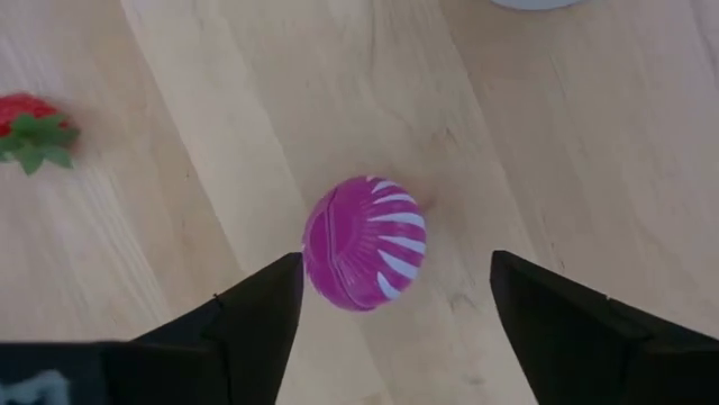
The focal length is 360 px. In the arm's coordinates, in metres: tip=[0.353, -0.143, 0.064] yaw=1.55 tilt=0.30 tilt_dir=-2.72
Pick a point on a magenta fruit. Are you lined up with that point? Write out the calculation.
Magenta fruit: at (365, 258)
Going straight down, the gripper lands at: (398, 248)
Offset right in the image: about -0.012 m
Offset up in the image: about -0.003 m
Image right, in the arm's axes = (cos(yaw), sin(yaw)) = (cos(1.55), sin(1.55)) = (0.021, 1.000)
Image up, in the arm's axes = (-sin(yaw), cos(yaw)) = (-1.000, 0.021)
Move = offset right * image right + offset up * image up = -0.012 * (0.021, 1.000) + (-0.003) * (-1.000, 0.021) = (0.003, -0.012) m
Goal = tip + move = (0.353, -0.143) + (0.003, -0.012) = (0.356, -0.155) m
Length of the move = sqrt(0.003^2 + (-0.012)^2) = 0.012 m
Lined up (within 0.02 m)? 0.012 < 0.02, so yes
